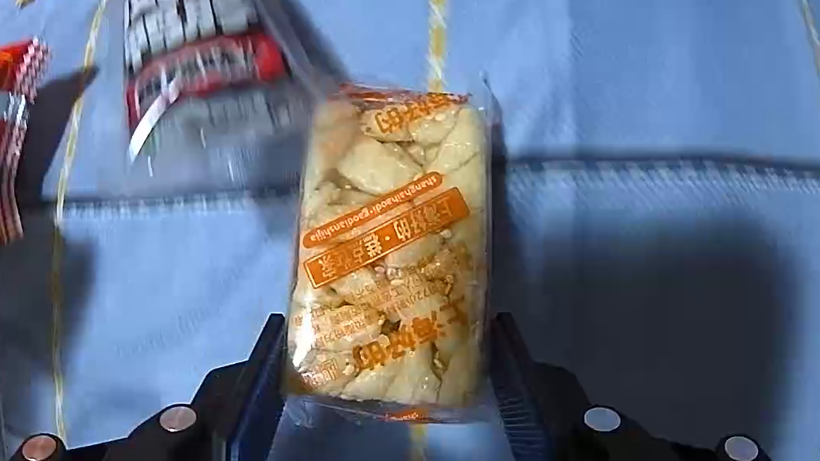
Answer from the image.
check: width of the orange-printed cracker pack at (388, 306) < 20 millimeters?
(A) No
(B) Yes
(A) No
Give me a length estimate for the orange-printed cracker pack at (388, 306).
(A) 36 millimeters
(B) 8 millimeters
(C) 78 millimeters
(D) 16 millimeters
(C) 78 millimeters
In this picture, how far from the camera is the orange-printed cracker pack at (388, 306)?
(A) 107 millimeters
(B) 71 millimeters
(A) 107 millimeters
